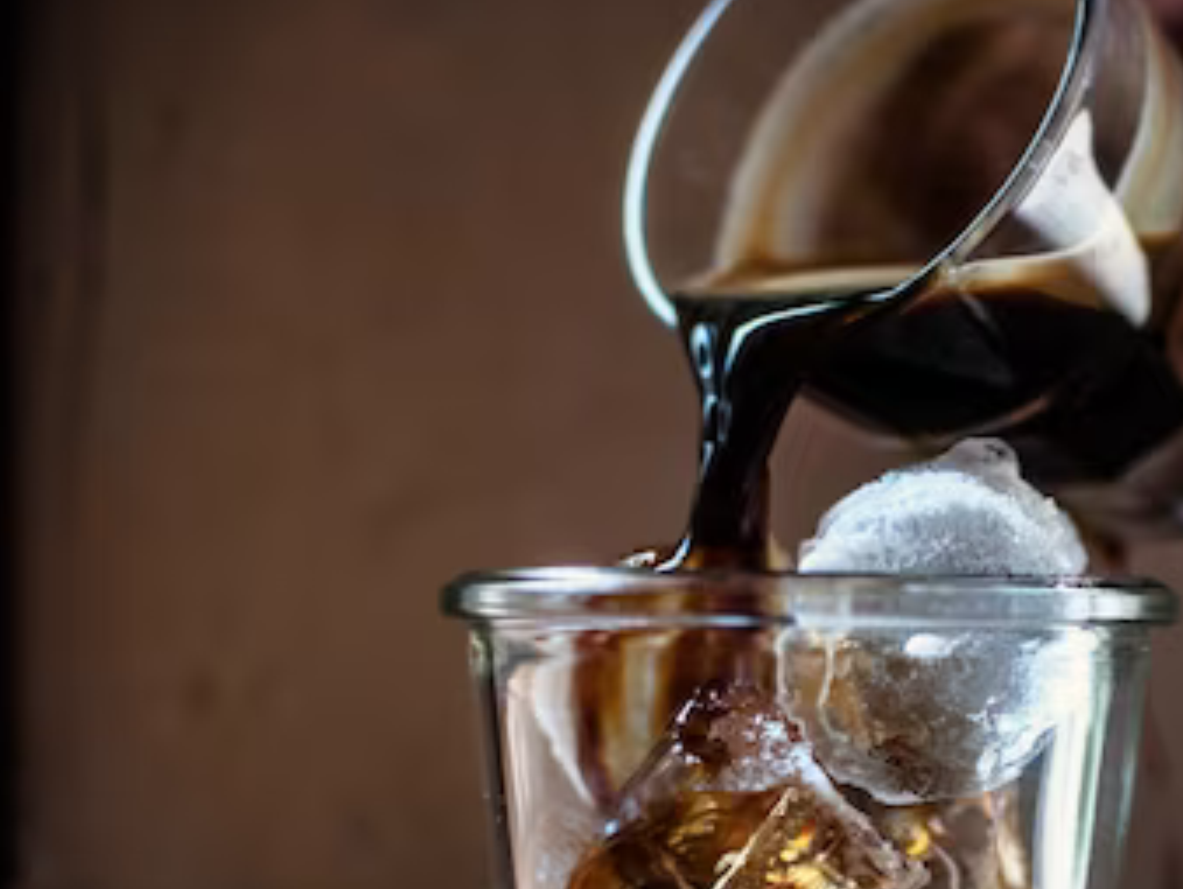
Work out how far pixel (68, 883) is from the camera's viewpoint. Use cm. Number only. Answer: 57.9
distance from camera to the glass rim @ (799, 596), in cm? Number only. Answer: 42.2
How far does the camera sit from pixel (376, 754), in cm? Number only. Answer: 57.9
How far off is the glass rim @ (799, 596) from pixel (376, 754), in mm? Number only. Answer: 174
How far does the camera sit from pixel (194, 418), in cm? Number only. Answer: 57.9
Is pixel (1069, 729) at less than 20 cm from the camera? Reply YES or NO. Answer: NO.
